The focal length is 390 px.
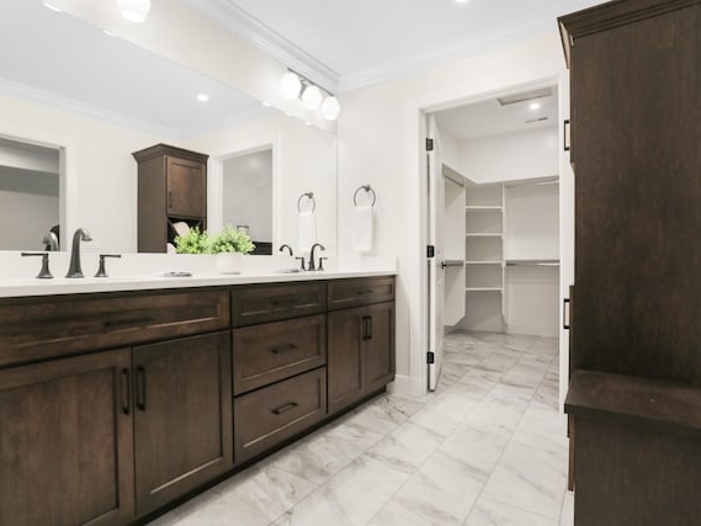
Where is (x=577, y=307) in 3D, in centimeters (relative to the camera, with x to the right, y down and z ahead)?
(75, 15, 129)

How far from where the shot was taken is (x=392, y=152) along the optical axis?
2.92 m

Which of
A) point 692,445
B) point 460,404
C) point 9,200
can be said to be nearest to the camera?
point 692,445

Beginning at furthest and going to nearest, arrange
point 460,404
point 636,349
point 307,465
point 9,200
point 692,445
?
point 460,404 > point 307,465 > point 9,200 > point 636,349 > point 692,445

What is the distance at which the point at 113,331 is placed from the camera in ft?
4.16

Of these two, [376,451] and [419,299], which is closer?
[376,451]

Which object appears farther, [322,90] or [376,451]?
[322,90]

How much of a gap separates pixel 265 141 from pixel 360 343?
1513 millimetres

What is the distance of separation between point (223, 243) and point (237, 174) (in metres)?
0.55

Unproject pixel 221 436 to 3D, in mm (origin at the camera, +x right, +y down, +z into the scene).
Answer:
(-541, 727, 1614)

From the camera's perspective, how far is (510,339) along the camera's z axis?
4.83 metres

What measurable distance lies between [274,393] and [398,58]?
2419 mm

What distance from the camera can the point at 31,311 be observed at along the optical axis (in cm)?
109

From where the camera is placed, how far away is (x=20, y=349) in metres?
1.07

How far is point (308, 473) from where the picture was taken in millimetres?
1783

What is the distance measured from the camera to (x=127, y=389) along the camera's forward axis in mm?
1300

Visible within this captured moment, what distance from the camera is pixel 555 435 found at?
2.21m

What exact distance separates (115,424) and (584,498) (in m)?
1.39

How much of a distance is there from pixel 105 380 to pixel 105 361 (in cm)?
6

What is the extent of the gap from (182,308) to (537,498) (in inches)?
64.6

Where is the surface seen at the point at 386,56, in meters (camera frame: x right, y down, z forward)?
(0.26, -1.49, 2.78)

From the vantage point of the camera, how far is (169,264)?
6.75ft

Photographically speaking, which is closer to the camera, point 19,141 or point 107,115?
point 19,141
